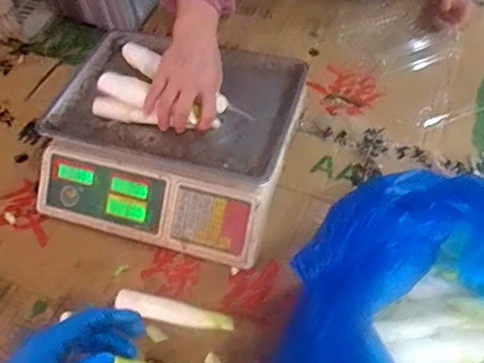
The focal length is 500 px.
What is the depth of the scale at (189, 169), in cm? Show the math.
Opposite edges: (39, 119), (275, 186)
Physical span: about 35.7 cm
Apparent span = sqrt((275 - 39)^2 + (186 - 119)^2) = 245 px
Distance = focal length * physical span / apparent span = 500 * 35.7 / 245 = 72.9 cm
